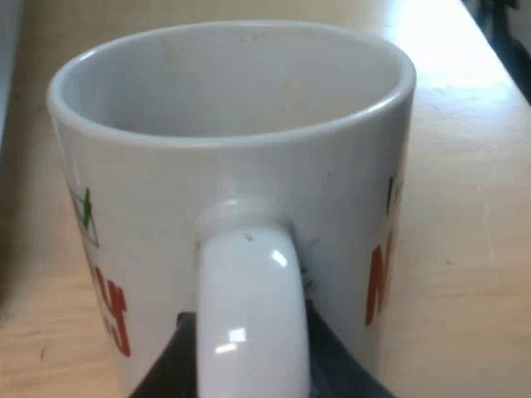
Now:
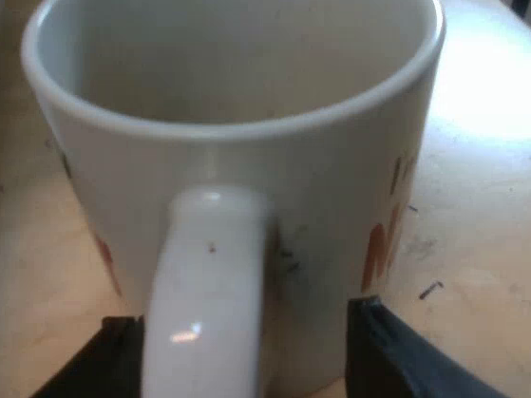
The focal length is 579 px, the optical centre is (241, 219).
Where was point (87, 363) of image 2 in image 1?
on the gripper
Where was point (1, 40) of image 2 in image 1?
[29, 4]
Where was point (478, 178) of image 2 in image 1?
hidden
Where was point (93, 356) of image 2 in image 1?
on the gripper
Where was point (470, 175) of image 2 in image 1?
hidden
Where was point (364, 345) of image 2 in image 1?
on the gripper
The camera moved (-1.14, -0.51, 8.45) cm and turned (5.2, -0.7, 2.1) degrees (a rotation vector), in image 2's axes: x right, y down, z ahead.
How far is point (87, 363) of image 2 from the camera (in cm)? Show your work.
Match in image 1: it moves with the camera, so can't triangulate
Depth by eye ≈ 10.2 cm
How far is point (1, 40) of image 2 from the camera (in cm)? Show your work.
Match in image 1: (29, 4)
Lens distortion: small
Corrected for the turn = (29, 4) rotated by (-5.2, 0.7, -2.1) degrees = (36, 70)
Parallax in x = 36 − 1 = 35 px
Pixels from centre = 36 − 241 = -205 px
Depth = (focal length × move right − pixels from centre × move ahead) / parallax = (579 × (-1.14) − (-205) × 8.45) / 35 = (-660.06 − (-1732.25)) / 35 = 1072.19 / 35 = 30.6 cm
